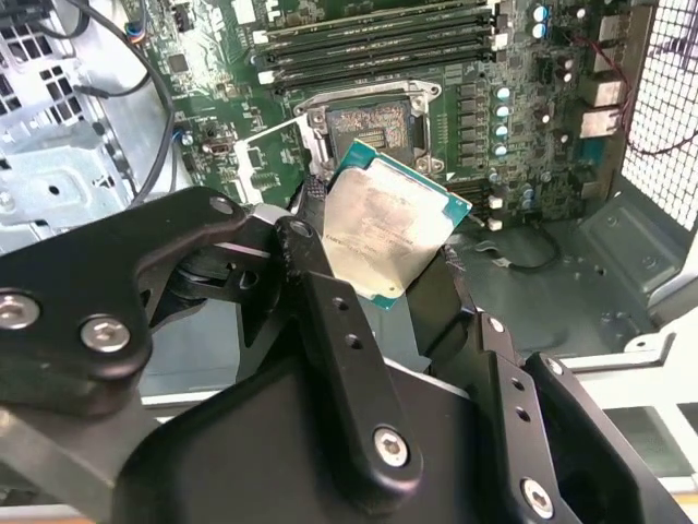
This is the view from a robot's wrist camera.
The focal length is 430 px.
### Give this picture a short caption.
Gripper holding a processor above a motherboard

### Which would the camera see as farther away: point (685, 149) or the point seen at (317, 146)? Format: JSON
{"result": "point seen at (317, 146)"}

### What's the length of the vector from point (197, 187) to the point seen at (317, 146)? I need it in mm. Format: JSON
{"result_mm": 218}

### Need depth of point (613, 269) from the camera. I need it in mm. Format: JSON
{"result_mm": 264}

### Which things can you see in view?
I can see a black gripper, a processor, a green motherboard with a socket and memory slots, some cables and a metal computer case.

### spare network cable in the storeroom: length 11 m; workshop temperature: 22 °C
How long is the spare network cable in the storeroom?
The spare network cable is 11 m long.

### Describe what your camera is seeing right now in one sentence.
A black gripper holds a computer processor with a silvery metal lid and green edges near an open socket on a green motherboard inside a computer case.

